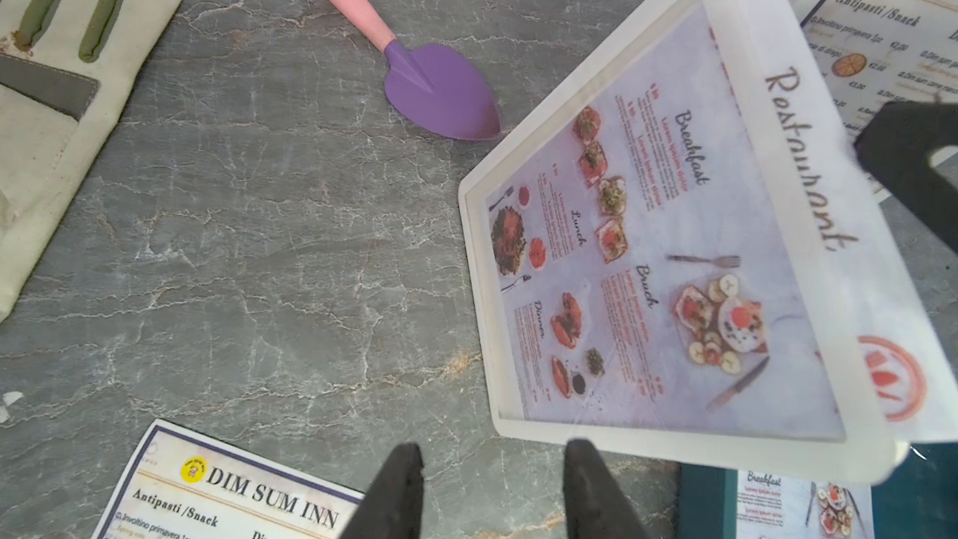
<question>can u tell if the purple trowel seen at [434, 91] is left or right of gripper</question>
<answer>Left</answer>
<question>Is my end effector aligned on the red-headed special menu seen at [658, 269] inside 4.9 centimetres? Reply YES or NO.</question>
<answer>NO</answer>
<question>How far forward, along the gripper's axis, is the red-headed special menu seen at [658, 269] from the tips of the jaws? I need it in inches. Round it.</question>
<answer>3 inches</answer>
